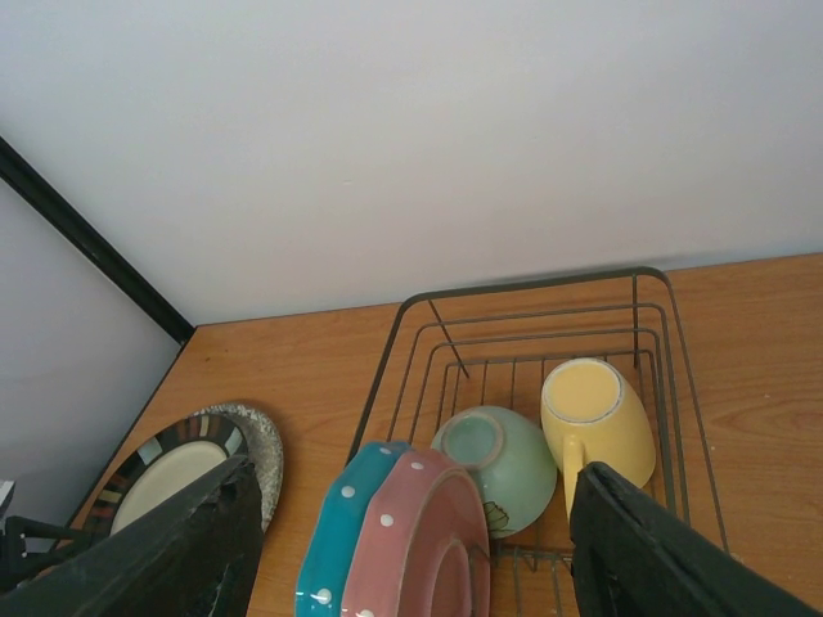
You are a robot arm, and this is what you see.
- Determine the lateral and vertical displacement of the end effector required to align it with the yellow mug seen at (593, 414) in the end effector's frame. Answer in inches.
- The sideways and vertical offset from the gripper's axis to the yellow mug seen at (593, 414) is 4.7 in to the right and 6.0 in down.
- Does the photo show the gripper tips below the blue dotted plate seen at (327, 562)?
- No.
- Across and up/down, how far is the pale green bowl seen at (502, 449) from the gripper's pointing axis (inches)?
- In the tool frame, pointing the fingers straight at the pale green bowl seen at (502, 449) calls for a shift of 2.7 in to the right and 8.6 in down.
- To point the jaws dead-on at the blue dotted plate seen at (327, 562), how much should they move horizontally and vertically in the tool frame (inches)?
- Shift 1.9 in to the left and 6.8 in down.
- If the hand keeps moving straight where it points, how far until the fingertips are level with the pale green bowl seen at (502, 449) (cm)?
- It's 23.9 cm.
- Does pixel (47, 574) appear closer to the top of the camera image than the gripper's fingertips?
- No.
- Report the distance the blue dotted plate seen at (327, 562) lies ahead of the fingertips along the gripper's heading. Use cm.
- 10.3 cm.
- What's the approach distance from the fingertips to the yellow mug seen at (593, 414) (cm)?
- That'd be 20.2 cm.
